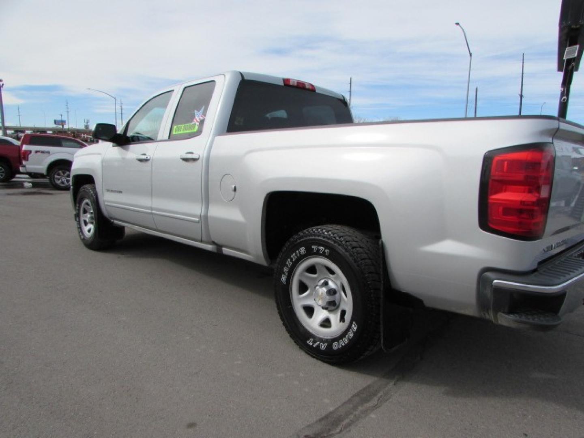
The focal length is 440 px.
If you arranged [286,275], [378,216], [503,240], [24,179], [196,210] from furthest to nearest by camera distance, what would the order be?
[24,179] > [196,210] > [286,275] > [378,216] > [503,240]

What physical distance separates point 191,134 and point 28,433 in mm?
2603

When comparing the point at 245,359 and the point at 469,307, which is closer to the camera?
the point at 469,307

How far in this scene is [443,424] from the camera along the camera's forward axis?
2.26 meters

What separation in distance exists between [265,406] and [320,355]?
0.56 meters

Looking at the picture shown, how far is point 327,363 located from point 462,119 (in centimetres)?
170

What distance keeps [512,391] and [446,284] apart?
870mm

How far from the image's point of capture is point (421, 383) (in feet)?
8.74

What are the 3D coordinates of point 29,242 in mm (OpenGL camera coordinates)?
(-3761, -340, -6270)

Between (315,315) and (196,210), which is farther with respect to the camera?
(196,210)

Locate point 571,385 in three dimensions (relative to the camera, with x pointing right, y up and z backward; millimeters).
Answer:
(1684, -1005, -2637)

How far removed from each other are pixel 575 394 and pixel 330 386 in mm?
1415

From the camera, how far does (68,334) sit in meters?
3.24

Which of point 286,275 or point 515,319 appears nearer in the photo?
point 515,319

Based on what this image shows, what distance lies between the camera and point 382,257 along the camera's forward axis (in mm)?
2502

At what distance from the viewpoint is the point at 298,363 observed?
2.88m

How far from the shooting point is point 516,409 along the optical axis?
7.85ft

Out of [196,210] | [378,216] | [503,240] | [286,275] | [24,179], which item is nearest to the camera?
[503,240]

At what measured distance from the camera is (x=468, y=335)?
3.33 m

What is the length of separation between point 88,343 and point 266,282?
1.89 m

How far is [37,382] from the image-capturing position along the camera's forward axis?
8.52 feet

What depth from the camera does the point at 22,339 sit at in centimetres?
315

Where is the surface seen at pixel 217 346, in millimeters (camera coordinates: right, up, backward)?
(-524, -906, -3100)
